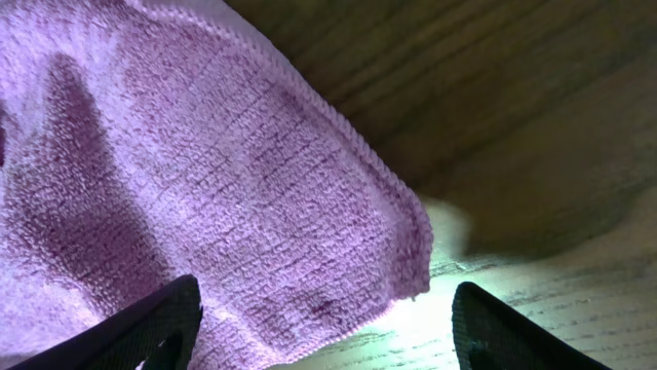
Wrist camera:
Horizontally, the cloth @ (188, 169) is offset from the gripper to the left.
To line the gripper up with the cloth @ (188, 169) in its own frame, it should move 5.3 cm to the left and 2.3 cm up.
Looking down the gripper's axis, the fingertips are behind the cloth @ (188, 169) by 4.7 cm.
